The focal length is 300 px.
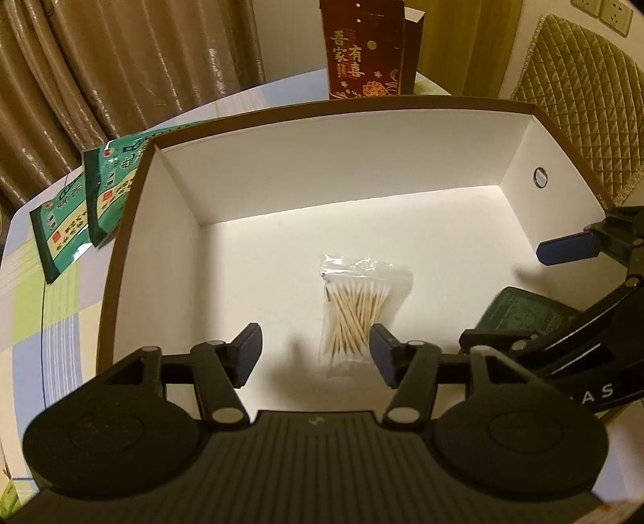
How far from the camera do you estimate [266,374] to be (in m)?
0.214

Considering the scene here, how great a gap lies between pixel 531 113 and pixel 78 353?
50.1cm

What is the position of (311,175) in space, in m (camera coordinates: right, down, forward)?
(-0.005, -0.070, 0.253)

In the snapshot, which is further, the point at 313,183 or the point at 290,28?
the point at 290,28

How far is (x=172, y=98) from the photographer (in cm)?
105.4

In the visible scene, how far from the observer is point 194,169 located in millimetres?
224

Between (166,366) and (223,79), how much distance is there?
1.345 m

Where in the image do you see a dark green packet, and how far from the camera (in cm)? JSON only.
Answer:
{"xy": [519, 312], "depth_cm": 19.0}

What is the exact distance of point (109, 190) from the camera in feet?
0.929

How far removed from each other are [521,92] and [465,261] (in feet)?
2.239

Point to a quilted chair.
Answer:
(583, 116)

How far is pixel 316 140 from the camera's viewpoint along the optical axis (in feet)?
0.724

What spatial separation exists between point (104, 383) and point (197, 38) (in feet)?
4.229

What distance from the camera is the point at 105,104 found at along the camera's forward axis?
869 millimetres

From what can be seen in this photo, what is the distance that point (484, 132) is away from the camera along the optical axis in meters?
0.225

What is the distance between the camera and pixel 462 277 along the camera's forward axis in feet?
0.807

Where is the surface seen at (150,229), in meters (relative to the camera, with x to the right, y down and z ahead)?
(-0.115, -0.019, 0.183)

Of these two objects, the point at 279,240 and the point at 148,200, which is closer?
the point at 148,200

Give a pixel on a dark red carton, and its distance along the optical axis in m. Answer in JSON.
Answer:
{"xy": [364, 50], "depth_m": 0.292}

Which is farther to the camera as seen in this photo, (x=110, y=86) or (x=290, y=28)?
(x=110, y=86)
